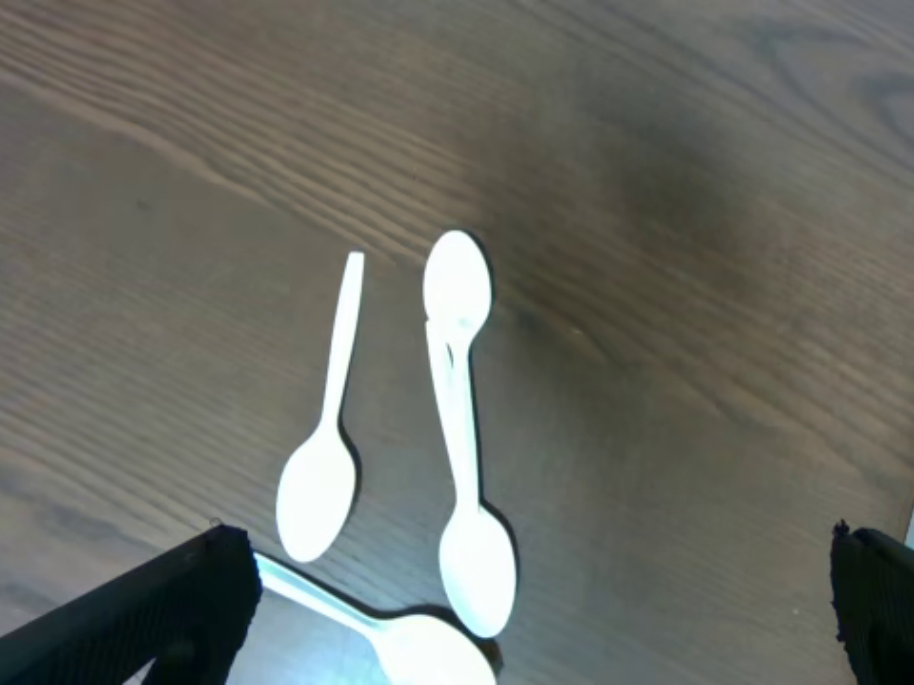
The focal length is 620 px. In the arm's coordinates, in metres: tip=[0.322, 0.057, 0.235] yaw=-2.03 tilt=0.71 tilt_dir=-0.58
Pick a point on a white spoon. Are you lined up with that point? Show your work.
White spoon: at (476, 543)
Going straight down, the gripper lands at: (488, 519)
Offset right in the image ≈ -0.006 m
Offset up in the image ≈ -0.013 m
Image right, in the arm's axes = (cos(yaw), sin(yaw)) = (cos(-2.03), sin(-2.03)) = (-0.443, -0.896)
Image up, in the arm's axes = (-sin(yaw), cos(yaw)) = (0.896, -0.443)
Move = offset right · image right + offset up · image up = -0.006 · (-0.443, -0.896) + (-0.013) · (0.896, -0.443) = (-0.009, 0.011) m
Target = tip + move = (0.322, 0.057) + (-0.009, 0.011) = (0.313, 0.068) m
Length of the move = √((-0.009)² + 0.011²) = 0.014 m
Lined up (within 0.02 m)? 0.014 < 0.02, so yes
